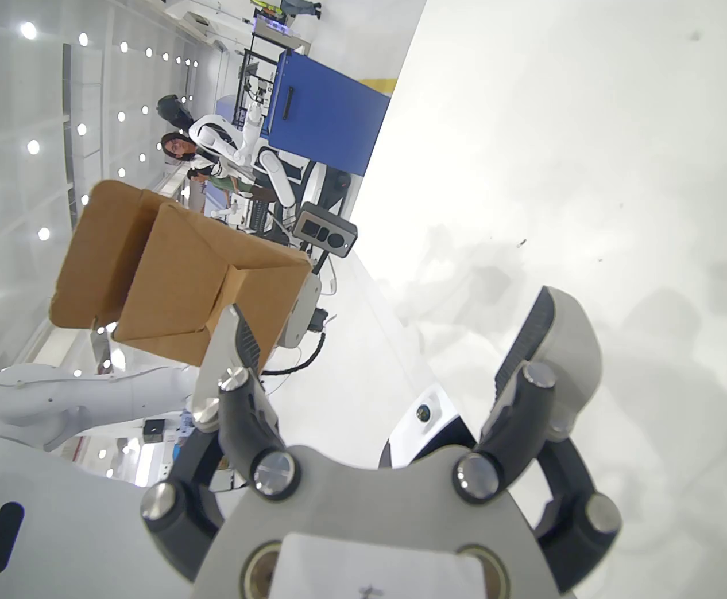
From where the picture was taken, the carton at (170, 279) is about 14.5 centimeters away.
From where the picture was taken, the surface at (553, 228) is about 25.5 centimeters away.
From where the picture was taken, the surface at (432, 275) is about 39.9 centimeters away.
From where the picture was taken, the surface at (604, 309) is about 21.3 centimeters away.
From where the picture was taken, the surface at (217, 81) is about 482.6 centimeters away.
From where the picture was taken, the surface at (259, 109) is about 187.6 centimeters away.
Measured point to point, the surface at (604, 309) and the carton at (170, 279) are 30.6 centimeters apart.
